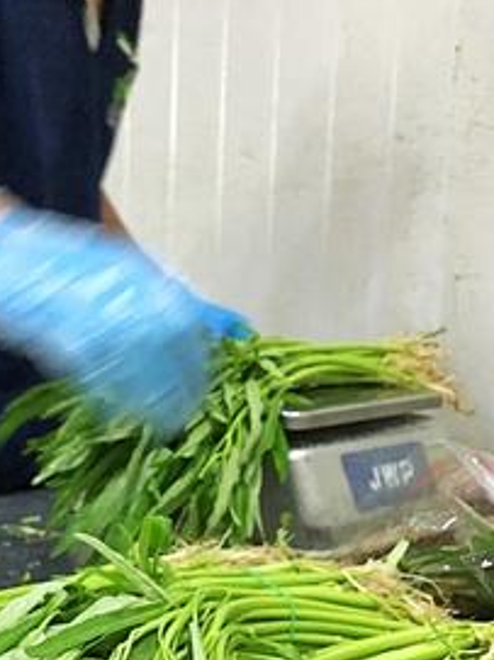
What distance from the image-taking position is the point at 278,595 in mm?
970

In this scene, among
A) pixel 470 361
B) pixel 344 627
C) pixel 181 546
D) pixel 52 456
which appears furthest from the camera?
pixel 470 361

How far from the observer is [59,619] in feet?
2.92

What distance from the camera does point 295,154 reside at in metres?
2.30

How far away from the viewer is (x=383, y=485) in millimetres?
1427

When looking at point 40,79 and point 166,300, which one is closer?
point 166,300

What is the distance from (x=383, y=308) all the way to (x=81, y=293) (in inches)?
40.4

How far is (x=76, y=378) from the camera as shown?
4.20 feet

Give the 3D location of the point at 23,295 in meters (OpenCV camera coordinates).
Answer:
(-0.20, -0.03, 1.20)

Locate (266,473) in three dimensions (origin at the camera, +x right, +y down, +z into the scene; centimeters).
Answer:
(2, 15, 139)

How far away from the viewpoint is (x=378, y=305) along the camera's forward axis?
2.19 m

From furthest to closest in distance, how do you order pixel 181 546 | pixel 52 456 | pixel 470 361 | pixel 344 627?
1. pixel 470 361
2. pixel 52 456
3. pixel 181 546
4. pixel 344 627

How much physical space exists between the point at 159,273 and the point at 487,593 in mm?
434

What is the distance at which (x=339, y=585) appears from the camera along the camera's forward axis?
3.36ft

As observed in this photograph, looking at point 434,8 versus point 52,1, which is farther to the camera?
point 434,8

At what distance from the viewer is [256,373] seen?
1496 mm

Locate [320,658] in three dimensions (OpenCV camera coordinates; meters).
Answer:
(0.05, 0.21, 0.87)

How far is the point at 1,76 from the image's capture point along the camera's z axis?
165cm

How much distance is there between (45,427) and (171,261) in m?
0.79

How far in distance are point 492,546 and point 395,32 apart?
3.92 feet

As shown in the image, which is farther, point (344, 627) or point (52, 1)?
point (52, 1)

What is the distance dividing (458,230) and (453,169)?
0.09 meters

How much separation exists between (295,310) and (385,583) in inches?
50.8
